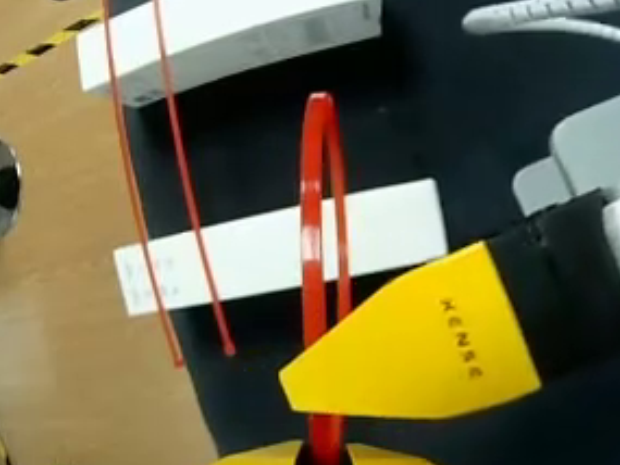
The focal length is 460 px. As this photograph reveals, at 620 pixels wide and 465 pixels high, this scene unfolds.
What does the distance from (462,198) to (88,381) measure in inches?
57.22

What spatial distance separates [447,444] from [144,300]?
1.188 ft

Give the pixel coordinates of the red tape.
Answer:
(312, 196)

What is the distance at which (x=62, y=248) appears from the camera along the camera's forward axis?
138.4 centimetres

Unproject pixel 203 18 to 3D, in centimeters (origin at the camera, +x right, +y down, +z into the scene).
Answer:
(-9.2, -18.3, 35.7)

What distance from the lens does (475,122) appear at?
43.8cm

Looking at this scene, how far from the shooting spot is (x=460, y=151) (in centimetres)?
44.4

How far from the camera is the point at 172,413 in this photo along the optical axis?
4.519 feet

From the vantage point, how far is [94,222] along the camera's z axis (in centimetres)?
135.4

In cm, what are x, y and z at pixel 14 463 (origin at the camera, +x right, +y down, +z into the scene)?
(-132.9, 100.4, 154.4)

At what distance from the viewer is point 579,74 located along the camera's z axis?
0.416 metres

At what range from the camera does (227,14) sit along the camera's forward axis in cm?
35.3

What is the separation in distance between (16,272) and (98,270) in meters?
0.398

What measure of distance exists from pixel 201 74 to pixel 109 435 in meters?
1.461

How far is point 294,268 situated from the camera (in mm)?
363

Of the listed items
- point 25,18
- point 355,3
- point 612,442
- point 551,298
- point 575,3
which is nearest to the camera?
point 551,298

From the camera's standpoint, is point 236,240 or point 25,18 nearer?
point 236,240

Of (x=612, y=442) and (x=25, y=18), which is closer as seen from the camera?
(x=612, y=442)
